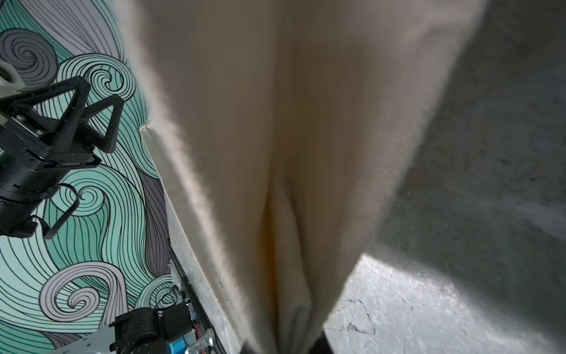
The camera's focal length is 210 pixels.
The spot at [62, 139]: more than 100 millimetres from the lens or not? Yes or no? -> Yes
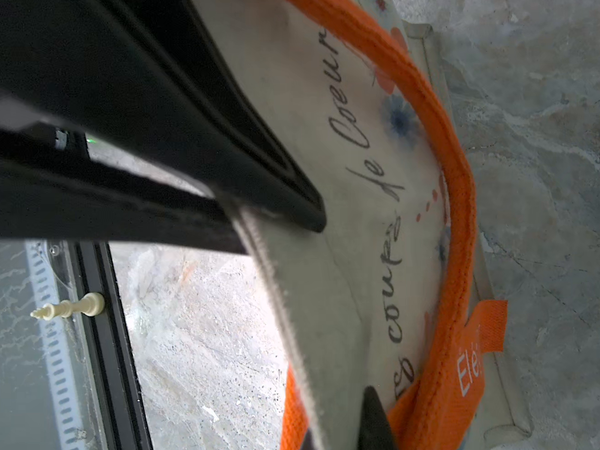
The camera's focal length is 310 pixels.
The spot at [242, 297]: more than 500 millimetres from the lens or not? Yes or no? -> No
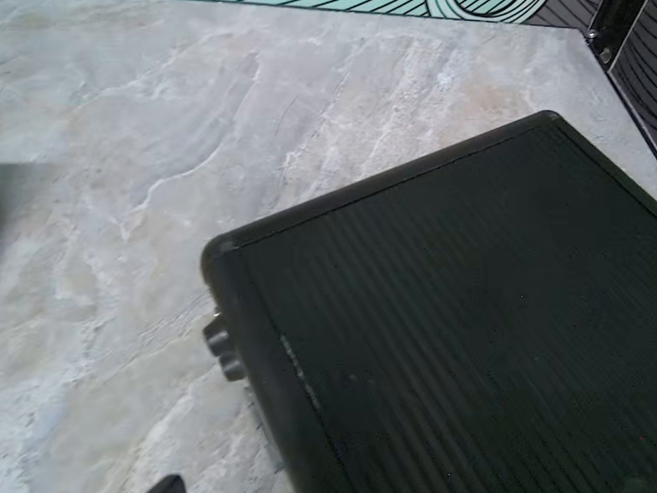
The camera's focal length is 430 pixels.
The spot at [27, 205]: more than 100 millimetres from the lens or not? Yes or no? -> Yes
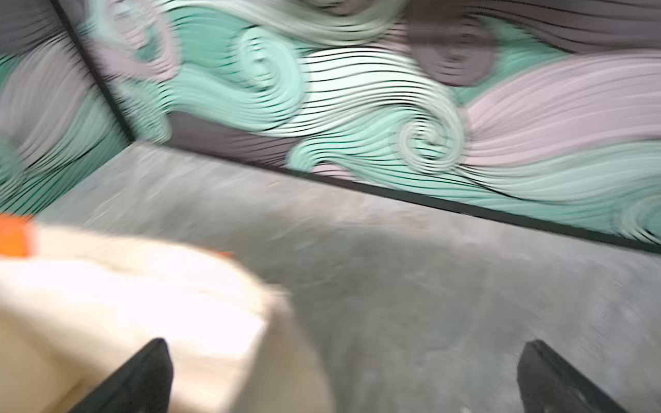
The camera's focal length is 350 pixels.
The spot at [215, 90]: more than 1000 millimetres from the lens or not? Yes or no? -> No
